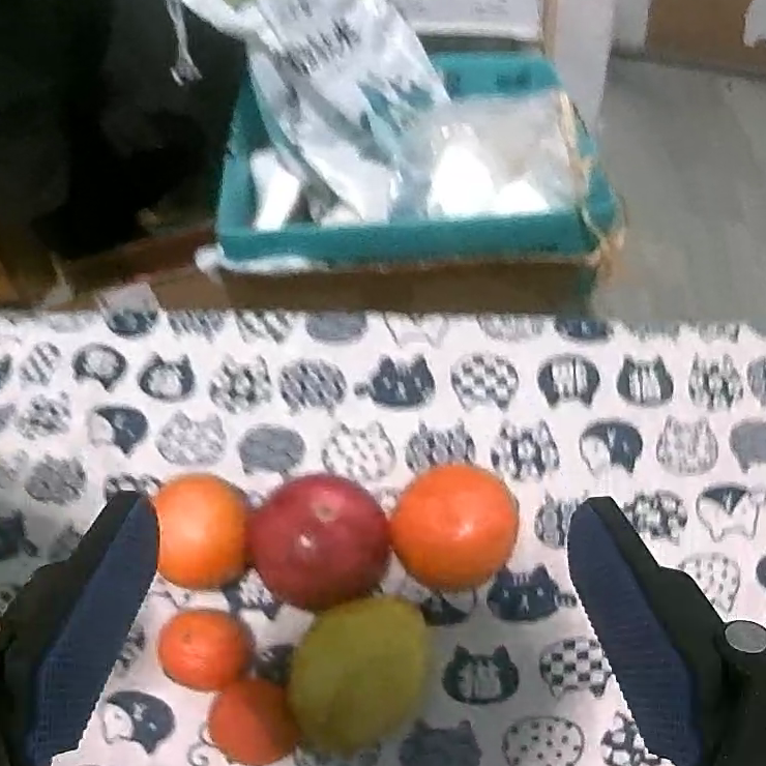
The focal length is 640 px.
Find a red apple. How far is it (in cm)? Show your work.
Pixel: (322, 531)
Endpoints: (253, 563), (386, 517)
Size in pixels = √((386 − 253)² + (563 − 517)²) = 141 px
True size ≈ 6.9 cm
Distance from the camera = focal length × true size / size in pixels = 640 × 6.9 / 141 = 31.3 cm
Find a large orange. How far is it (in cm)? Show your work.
Pixel: (453, 527)
Endpoints: (408, 573), (500, 480)
Size in pixels = √((500 − 408)² + (573 − 480)²) = 131 px
True size ≈ 6.5 cm
Distance from the camera = focal length × true size / size in pixels = 640 × 6.5 / 131 = 31.8 cm
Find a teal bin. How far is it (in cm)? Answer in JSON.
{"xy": [575, 232], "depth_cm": 52.8}
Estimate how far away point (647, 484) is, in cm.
34.8
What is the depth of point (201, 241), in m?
0.848
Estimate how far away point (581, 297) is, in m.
0.608
